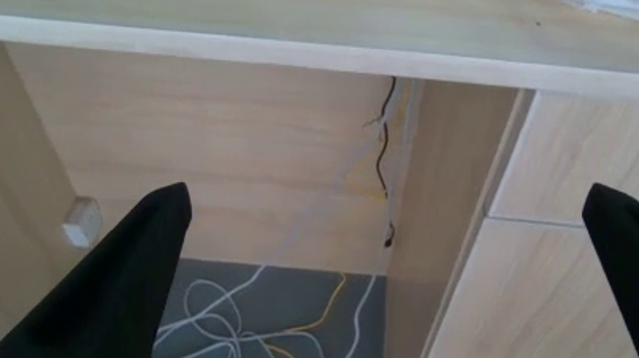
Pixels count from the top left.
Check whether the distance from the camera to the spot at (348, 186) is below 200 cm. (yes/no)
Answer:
yes
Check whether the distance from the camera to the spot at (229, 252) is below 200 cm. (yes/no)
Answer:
yes
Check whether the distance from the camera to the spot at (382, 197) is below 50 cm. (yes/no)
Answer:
no
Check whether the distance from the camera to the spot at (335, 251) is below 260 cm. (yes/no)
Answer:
yes
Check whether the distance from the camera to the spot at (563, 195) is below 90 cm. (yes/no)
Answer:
yes
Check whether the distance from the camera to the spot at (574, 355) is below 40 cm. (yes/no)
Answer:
no
